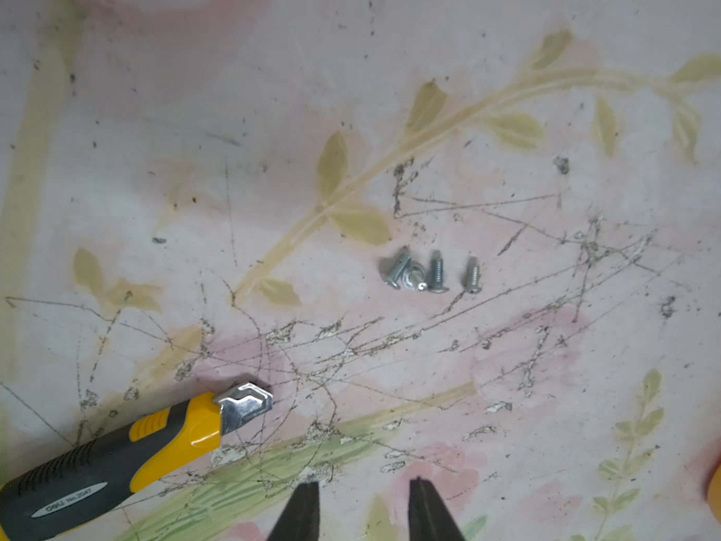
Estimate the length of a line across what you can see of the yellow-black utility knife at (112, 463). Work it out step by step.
True size ≈ 3.2 cm
Endpoints: (99, 437), (129, 496)
Size in the image = √((129 - 99)² + (496 - 437)²) = 66 px
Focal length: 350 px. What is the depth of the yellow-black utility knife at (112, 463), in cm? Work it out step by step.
Depth = focal length · true size / size in the image = 350 · 3.2 / 66 = 17.0 cm
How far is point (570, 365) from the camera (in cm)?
20.9
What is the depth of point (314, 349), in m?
0.18
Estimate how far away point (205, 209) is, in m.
0.15
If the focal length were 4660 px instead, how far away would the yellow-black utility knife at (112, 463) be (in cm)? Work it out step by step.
Depth = focal length · true size / size in the image = 4660 · 3.2 / 66 = 225.9 cm
